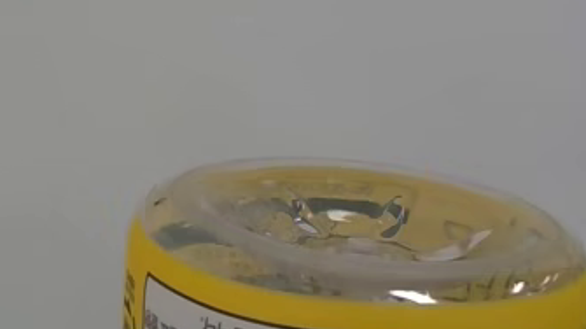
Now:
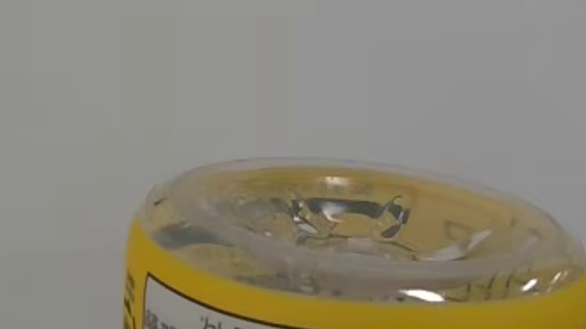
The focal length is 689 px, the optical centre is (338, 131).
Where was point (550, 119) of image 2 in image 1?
[518, 59]
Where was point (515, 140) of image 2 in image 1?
[485, 81]
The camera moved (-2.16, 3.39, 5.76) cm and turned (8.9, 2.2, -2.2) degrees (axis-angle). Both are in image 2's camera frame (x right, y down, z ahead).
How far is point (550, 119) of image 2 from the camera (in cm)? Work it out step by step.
In image 1: (518, 59)
Lens distortion: small
Corrected for the turn = (518, 59) rotated by (-8.9, -2.2, 2.2) degrees = (490, 173)
Shift in x = 490 − 550 = -60 px
Pixels from centre = 490 − 338 = 152 px
Depth = (focal length × move right − pixels from centre × move ahead) ÷ shift = (689 × (-2.16) − 152 × 5.76) ÷ (-60) = (-1488.24 − 875.52) ÷ (-60) = -2363.76 ÷ (-60) = 39.4 cm
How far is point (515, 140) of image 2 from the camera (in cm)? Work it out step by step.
In image 1: (485, 81)
Lens distortion: small
Corrected for the turn = (485, 81) rotated by (-8.9, -2.2, 2.2) degrees = (457, 193)
Shift in x = 457 − 515 = -58 px
Pixels from centre = 457 − 338 = 119 px
Depth = (focal length × move right − pixels from centre × move ahead) ÷ shift = (689 × (-2.16) − 119 × 5.76) ÷ (-58) = (-1488.24 − 685.44) ÷ (-58) = -2173.68 ÷ (-58) = 37.5 cm
